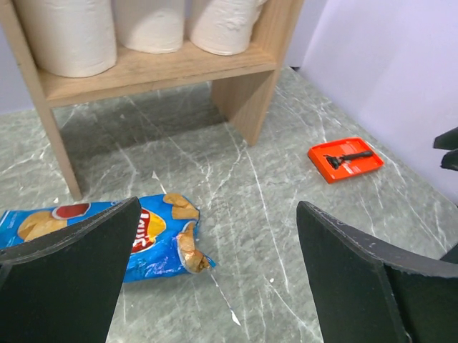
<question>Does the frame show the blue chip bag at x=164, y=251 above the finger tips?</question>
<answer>No</answer>
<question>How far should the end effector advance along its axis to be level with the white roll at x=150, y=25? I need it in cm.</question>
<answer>35.6cm</answer>
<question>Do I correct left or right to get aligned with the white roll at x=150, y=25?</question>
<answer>Left</answer>
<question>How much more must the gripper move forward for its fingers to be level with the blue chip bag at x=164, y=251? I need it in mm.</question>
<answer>80mm</answer>
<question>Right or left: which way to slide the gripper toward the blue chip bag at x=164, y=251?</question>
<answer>Left</answer>
